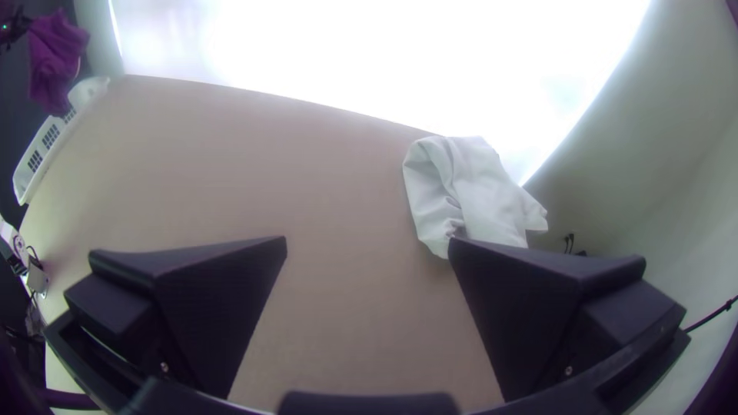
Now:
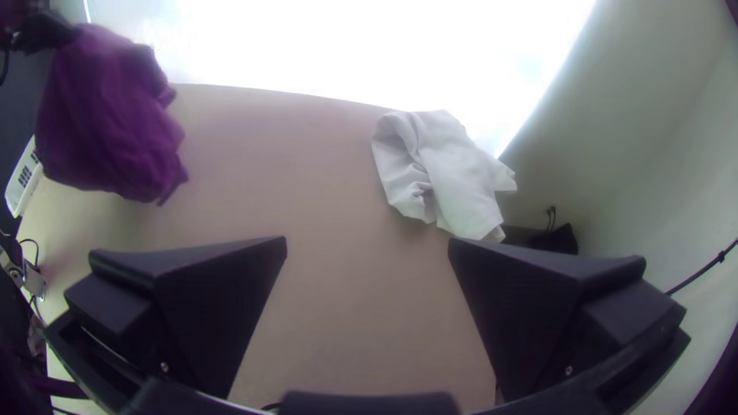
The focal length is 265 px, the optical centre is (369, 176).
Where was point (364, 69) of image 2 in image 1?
[396, 83]
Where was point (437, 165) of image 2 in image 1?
[471, 200]
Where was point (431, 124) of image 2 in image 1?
[467, 154]
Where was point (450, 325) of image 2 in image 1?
[468, 367]
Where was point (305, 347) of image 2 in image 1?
[320, 383]
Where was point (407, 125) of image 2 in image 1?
[443, 153]
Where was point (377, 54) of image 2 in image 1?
[412, 69]
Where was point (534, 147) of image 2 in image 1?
[561, 175]
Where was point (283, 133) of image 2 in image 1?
[309, 150]
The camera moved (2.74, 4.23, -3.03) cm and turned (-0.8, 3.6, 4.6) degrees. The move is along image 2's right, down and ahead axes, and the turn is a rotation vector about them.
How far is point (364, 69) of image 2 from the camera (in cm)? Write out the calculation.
Match in image 1: (396, 83)
Lens distortion: small
Without the rotation = (396, 83) rotated by (0.8, -3.6, -4.6) degrees = (372, 78)
Disparity in y = 78 − 69 = 9 px, too small to triangulate
Estimated depth ≈ 77.8 cm
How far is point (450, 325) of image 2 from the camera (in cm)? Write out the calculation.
Match in image 1: (468, 367)
Lens distortion: too large to triangulate
Estimated depth ≈ 34.2 cm
